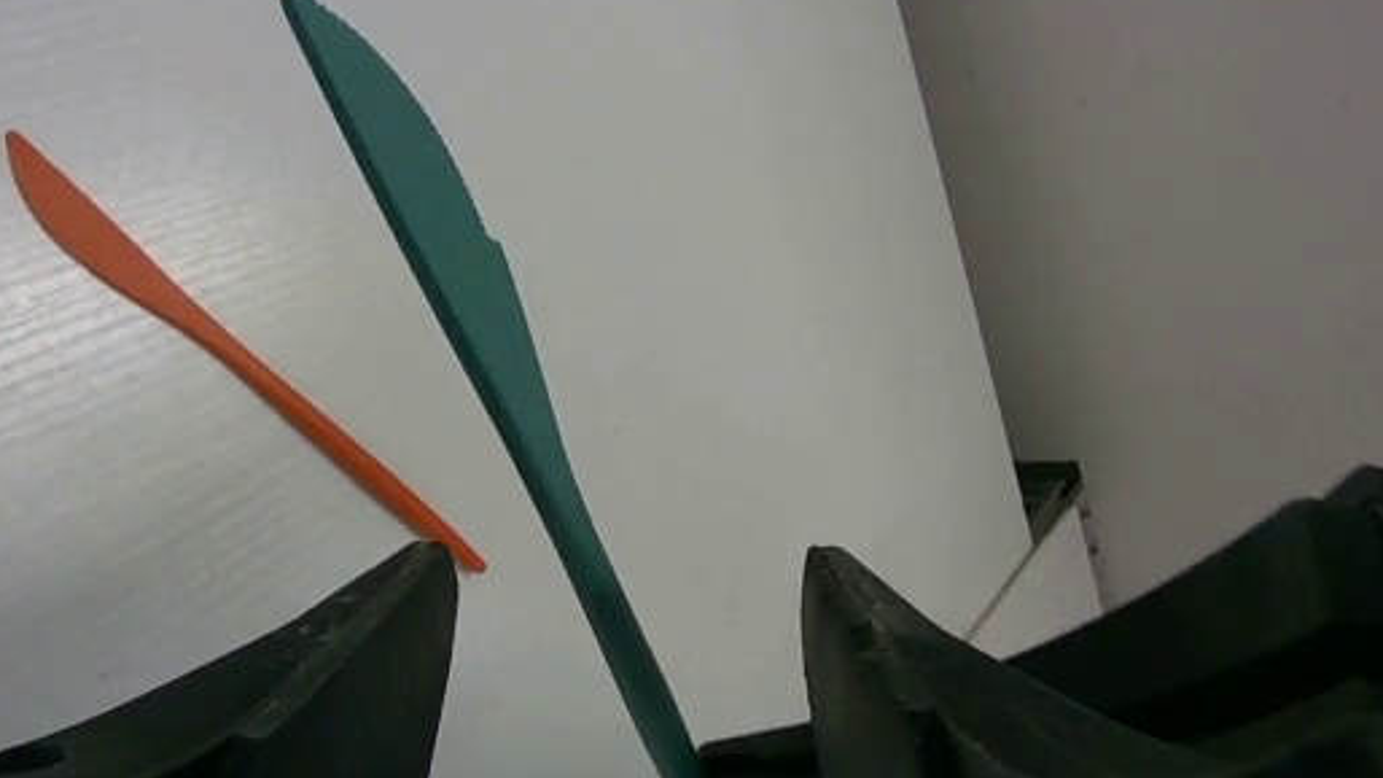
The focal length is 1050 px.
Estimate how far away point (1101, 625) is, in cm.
16.3
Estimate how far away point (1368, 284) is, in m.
0.56
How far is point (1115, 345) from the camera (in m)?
0.67
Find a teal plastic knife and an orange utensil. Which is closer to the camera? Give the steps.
Teal plastic knife: at (402, 154), depth ≈ 10.3 cm
Orange utensil: at (68, 214), depth ≈ 26.9 cm
Depths: 10.3 < 26.9
Answer: teal plastic knife
